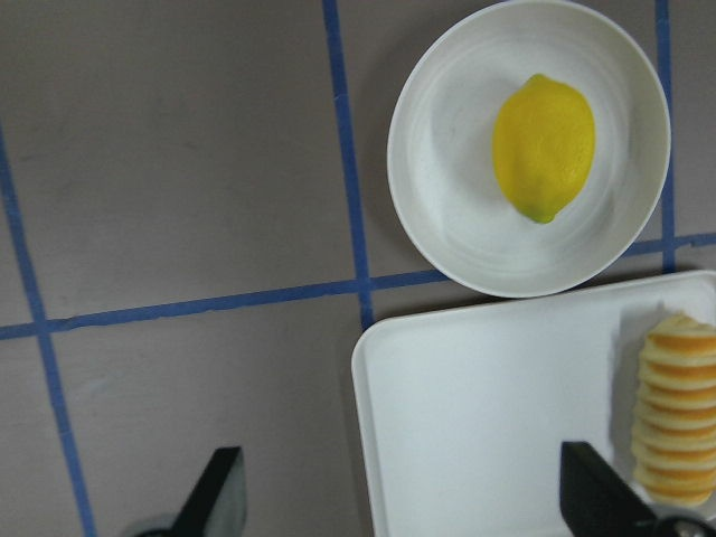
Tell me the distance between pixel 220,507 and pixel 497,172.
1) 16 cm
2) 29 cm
2
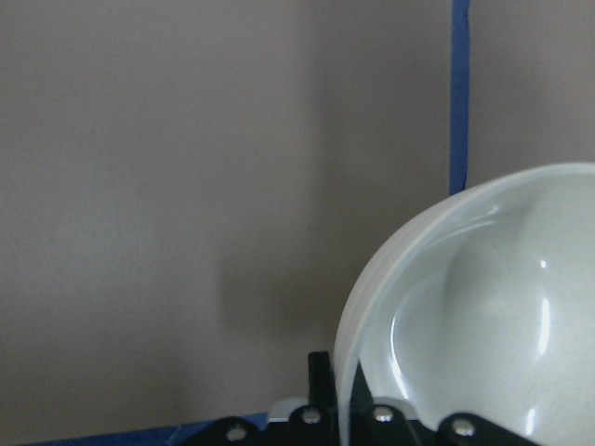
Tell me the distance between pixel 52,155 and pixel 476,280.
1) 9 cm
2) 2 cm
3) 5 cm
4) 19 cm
4
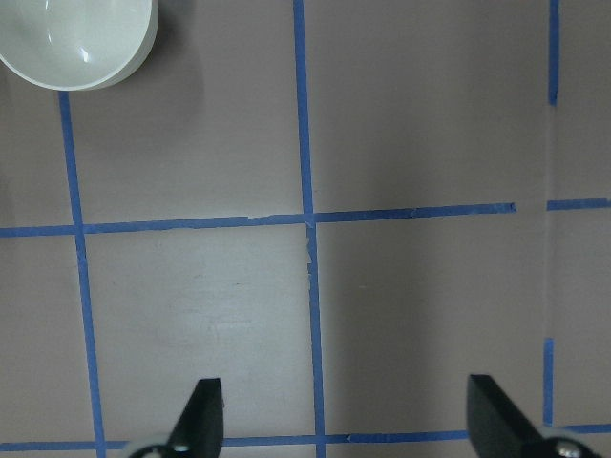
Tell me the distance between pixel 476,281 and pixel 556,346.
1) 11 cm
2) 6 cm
1
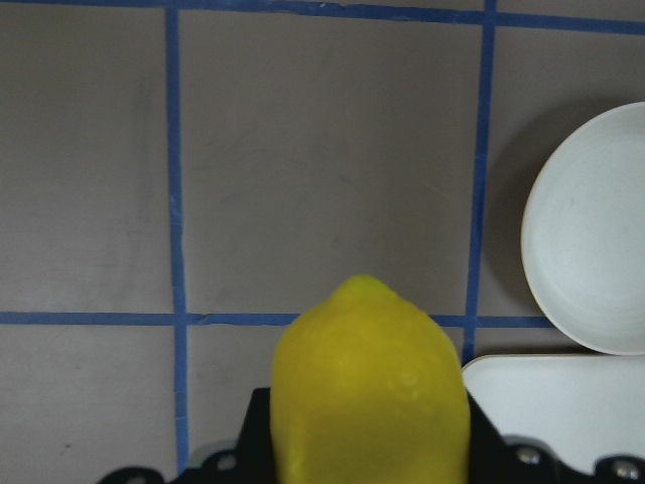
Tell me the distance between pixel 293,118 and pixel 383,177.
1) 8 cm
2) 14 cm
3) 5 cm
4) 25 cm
1
